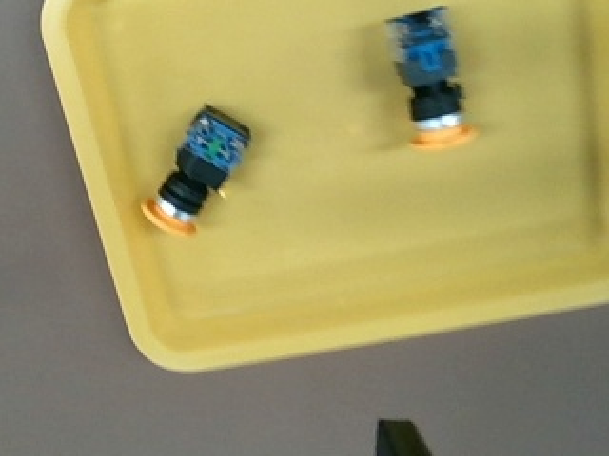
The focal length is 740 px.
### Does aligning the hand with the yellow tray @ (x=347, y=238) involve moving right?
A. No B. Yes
B.

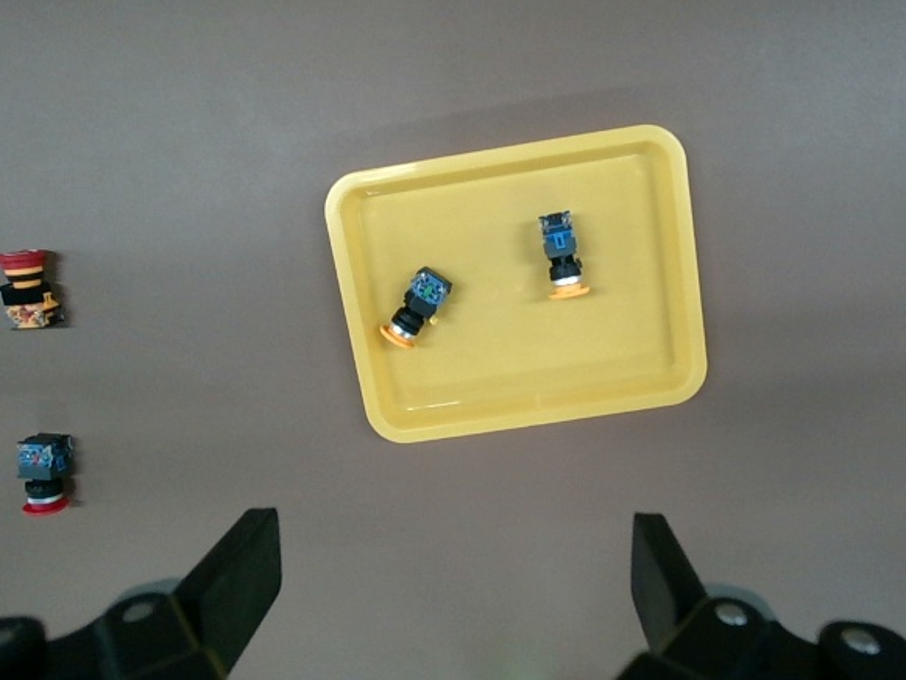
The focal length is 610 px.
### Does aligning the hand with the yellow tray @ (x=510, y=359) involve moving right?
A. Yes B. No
A.

